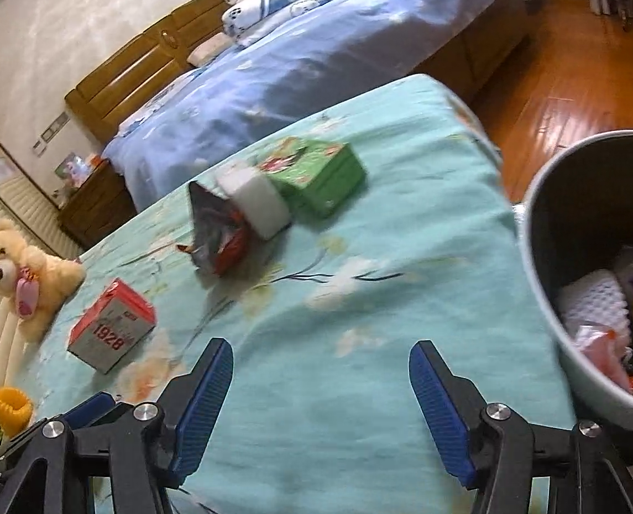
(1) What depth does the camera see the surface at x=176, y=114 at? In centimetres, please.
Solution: 60.2 centimetres.
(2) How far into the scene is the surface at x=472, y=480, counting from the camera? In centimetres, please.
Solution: 6.1 centimetres.
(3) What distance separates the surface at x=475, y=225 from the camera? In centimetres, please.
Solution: 16.5 centimetres.
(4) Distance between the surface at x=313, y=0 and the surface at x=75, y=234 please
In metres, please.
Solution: 1.965 metres.
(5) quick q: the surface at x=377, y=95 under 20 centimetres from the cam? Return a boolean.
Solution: False
